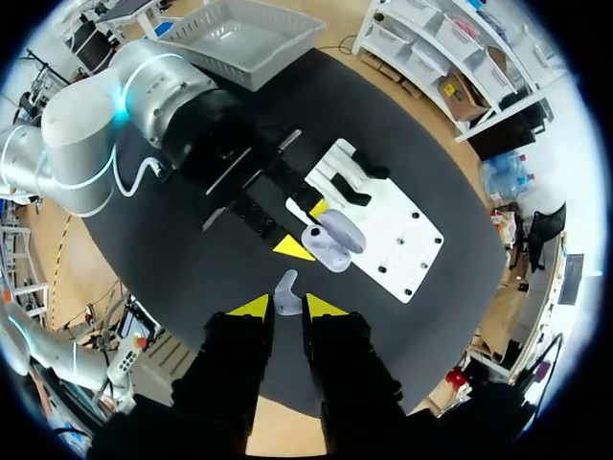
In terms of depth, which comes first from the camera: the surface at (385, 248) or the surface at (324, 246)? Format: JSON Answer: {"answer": "surface at (324, 246)"}
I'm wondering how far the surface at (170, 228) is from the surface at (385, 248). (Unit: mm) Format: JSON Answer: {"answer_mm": 374}
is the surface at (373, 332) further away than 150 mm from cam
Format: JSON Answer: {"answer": true}
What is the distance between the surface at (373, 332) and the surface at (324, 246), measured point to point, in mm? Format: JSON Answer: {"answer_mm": 272}
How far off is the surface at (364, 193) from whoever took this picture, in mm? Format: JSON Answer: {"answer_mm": 326}
